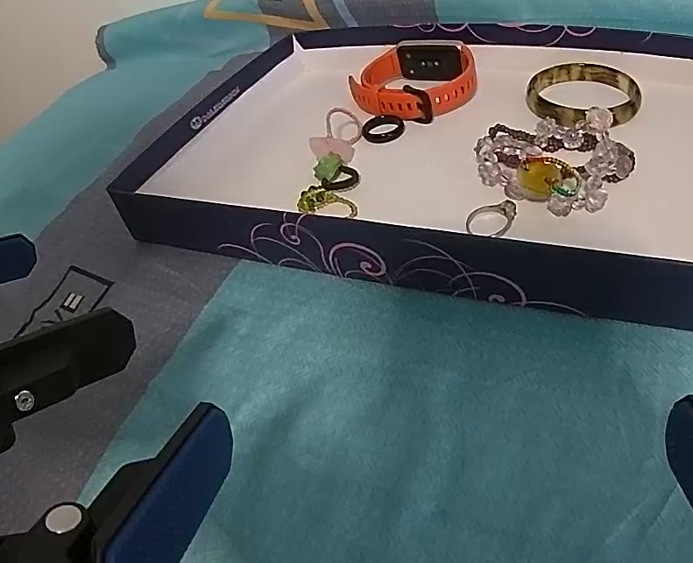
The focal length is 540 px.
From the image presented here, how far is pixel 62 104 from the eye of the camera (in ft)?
1.601

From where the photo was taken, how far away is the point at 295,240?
200 millimetres

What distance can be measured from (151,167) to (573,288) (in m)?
0.216

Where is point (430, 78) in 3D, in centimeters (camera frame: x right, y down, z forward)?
(4.8, -12.1, 30.2)

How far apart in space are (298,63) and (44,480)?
0.988 feet

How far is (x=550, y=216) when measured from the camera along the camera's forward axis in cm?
19.9

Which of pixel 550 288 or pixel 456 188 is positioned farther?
pixel 456 188

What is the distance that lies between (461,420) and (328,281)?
80 mm

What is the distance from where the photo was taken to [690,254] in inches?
6.60

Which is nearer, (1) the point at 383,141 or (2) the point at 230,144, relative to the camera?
(1) the point at 383,141

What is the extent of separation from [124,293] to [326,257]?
0.344 ft

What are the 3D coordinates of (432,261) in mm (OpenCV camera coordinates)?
(28, -7, 176)

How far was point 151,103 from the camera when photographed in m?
0.404

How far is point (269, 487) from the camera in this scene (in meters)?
0.153

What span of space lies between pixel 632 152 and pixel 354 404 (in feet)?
0.531

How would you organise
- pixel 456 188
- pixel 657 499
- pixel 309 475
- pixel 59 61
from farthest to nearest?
pixel 59 61 > pixel 456 188 > pixel 309 475 > pixel 657 499

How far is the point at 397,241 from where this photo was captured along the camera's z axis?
17.6cm

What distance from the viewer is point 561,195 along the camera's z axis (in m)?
0.189

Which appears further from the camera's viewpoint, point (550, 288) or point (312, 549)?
point (550, 288)

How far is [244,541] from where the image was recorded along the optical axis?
0.466 ft

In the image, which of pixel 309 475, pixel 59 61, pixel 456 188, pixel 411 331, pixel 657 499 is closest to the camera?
pixel 657 499

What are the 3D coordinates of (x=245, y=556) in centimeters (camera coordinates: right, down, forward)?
(-3.2, 7.8, 13.9)

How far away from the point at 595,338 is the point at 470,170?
105 millimetres
